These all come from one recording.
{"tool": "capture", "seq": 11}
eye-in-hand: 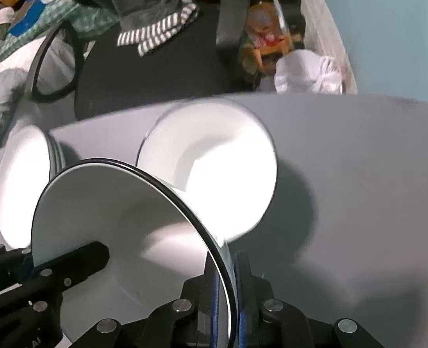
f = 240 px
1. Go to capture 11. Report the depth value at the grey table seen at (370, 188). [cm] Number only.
21.0
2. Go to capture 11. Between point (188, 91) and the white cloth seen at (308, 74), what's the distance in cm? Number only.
31.4
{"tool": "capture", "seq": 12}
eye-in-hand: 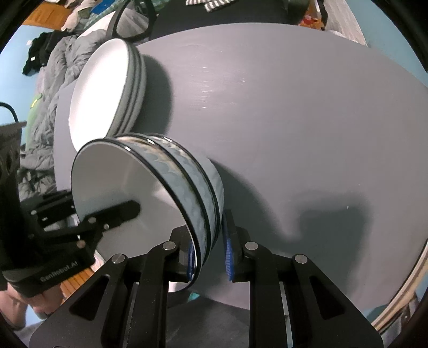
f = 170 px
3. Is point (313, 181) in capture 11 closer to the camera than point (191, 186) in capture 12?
No
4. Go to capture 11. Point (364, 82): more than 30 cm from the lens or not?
Yes
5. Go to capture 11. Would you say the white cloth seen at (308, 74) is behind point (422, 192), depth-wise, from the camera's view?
Yes
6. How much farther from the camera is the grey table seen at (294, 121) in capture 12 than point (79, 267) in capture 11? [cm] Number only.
3.0
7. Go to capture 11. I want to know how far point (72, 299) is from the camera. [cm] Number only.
10.5
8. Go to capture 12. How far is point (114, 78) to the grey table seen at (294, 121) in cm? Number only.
24.9
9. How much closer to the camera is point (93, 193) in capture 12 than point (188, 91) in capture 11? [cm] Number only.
40.3
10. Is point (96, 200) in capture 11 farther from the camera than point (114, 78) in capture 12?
No
